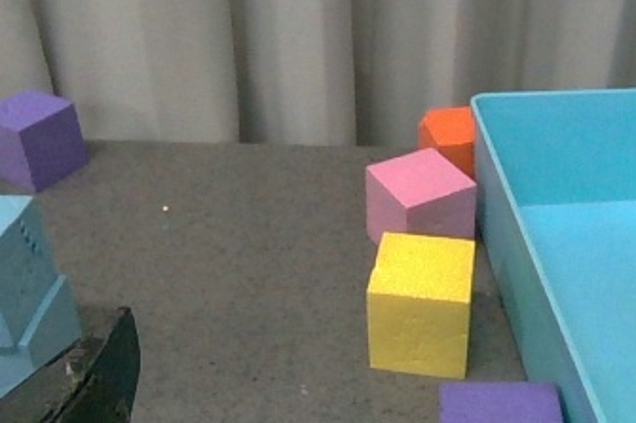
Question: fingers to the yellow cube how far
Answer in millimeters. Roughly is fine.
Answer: 331

